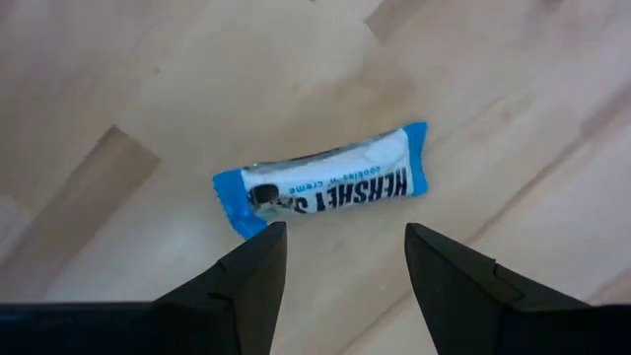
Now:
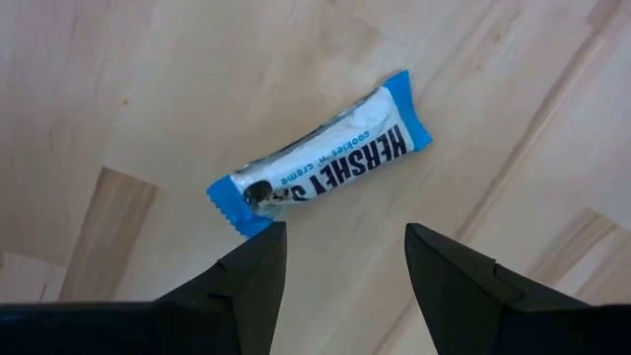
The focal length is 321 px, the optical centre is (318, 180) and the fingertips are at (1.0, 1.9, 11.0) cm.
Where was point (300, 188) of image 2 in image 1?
[304, 201]
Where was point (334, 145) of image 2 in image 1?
[347, 170]
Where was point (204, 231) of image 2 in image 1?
[193, 214]
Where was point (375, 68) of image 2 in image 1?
[398, 113]
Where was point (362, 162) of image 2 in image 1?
[365, 192]
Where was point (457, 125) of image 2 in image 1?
[453, 181]
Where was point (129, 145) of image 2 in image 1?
[148, 112]
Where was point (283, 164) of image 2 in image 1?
[295, 174]
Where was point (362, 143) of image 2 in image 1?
[372, 176]
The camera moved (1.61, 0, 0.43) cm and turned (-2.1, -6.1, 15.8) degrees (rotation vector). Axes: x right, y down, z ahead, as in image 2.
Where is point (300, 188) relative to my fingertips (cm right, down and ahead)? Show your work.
In image 1: (304, 201)
Lens distortion: small
Without the rotation = (304, 201) rotated by (2.1, 6.1, -15.8) degrees = (342, 188)
Parallax in x = 342 - 300 = 42 px
Pixels from centre = 342 - 318 = 24 px
Depth = (focal length × move right - pixels from centre × move ahead) / parallax = (321 × 1.61 - 24 × 0.43) / 42 = (516.81 - 10.32) / 42 = 506.49 / 42 = 12.1 cm
Right of the camera = (x - centre x) × depth / focal length = (300 - 318) × 12.1 / 321 = -0.7 cm
Down from the camera = (y - centre y) × depth / focal length = (188 - 180) × 12.1 / 321 = 0.3 cm
From the fingertips = (right, down, depth) - fingertips = (-0.7, 0.3, 12.1) - (1.0, 1.9, 11.0) = (-1.7, -1.6, 1.1) cm
Would closing now pinch that exact spot? no
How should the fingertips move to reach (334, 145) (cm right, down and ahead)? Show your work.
In image 1: (347, 170)
Lens distortion: small
Without the rotation = (347, 170) rotated by (2.1, 6.1, -15.8) degrees = (376, 146)
Parallax in x = 376 - 334 = 42 px
Pixels from centre = 376 - 318 = 58 px
Depth = (focal length × move right - pixels from centre × move ahead) / parallax = (321 × 1.61 - 58 × 0.43) / 42 = (516.81 - 24.94) / 42 = 491.87 / 42 = 11.7 cm
Right of the camera = (x - centre x) × depth / focal length = (334 - 318) × 11.7 / 321 = 0.6 cm
Down from the camera = (y - centre y) × depth / focal length = (145 - 180) × 11.7 / 321 = -1.3 cm
From the fingertips = (right, down, depth) - fingertips = (0.6, -1.3, 11.7) - (1.0, 1.9, 11.0) = (-0.4, -3.2, 0.7) cm
Would closing now pinch that exact spot? no
